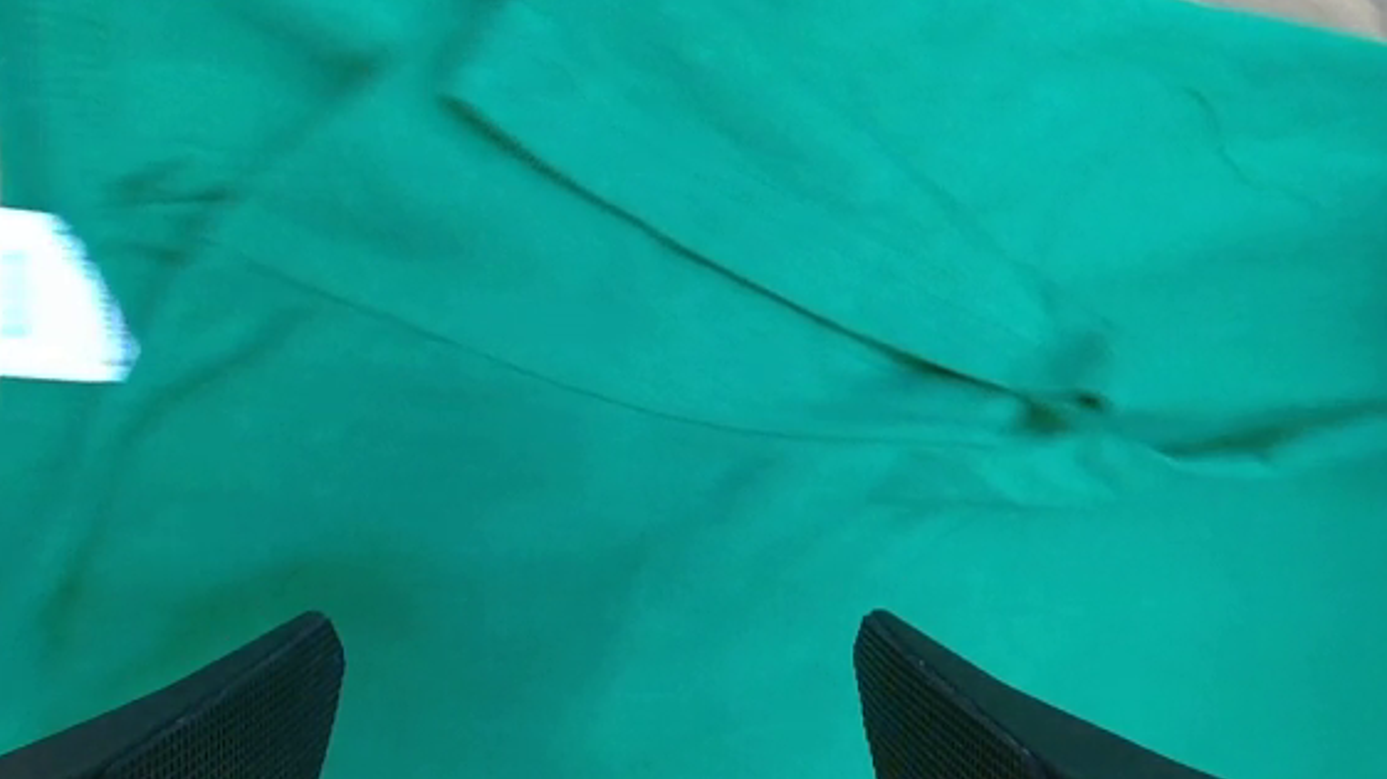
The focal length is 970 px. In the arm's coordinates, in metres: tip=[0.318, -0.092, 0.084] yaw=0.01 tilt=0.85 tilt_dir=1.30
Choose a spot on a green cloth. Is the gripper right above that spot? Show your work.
Green cloth: pixel (639, 297)
Where the gripper would land: (507, 561)
Offset right in the picture ~ 0.031 m
Offset up in the picture ~ 0.060 m
Picture right, in the arm's axes = (cos(yaw), sin(yaw)) = (cos(0.01), sin(0.01)) = (1.000, 0.010)
Picture up, in the arm's axes = (-sin(yaw), cos(yaw)) = (-0.010, 1.000)
Move = offset right * picture right + offset up * picture up = 0.031 * (1.000, 0.010) + 0.060 * (-0.010, 1.000) = (0.030, 0.060) m
Target = tip + move = (0.318, -0.092) + (0.030, 0.060) = (0.348, -0.032) m
Distance to move = sqrt(0.030**2 + 0.060**2) = 0.067 m
Lined up (within 0.02 m)? 0.067 >= 0.02, so no
